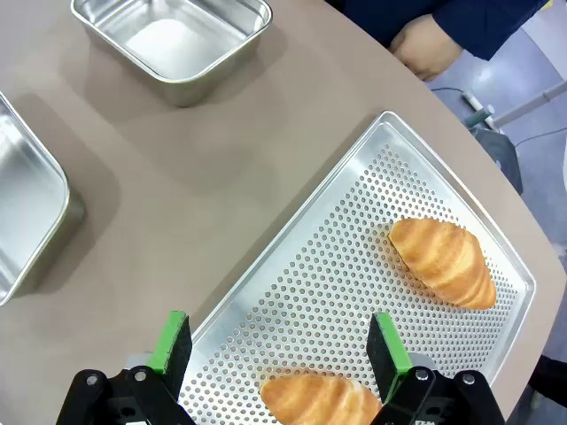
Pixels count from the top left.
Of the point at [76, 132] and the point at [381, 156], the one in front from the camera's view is the point at [76, 132].
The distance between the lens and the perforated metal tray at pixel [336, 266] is 27.7 centimetres.
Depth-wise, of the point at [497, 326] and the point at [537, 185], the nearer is the point at [497, 326].
